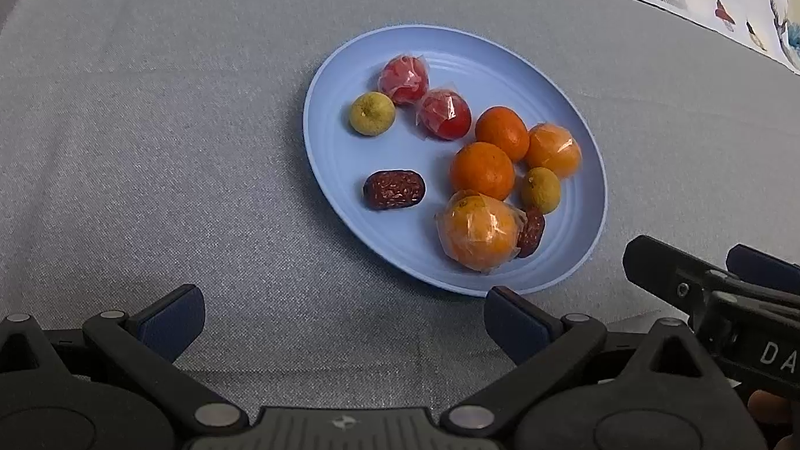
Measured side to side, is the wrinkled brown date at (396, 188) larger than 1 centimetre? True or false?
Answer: true
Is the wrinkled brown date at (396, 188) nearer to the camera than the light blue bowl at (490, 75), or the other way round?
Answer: wrinkled brown date
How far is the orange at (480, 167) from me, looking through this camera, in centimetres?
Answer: 22.9
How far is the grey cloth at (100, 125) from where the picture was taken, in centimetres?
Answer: 23.7
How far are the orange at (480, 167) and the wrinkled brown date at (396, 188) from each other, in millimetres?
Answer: 48
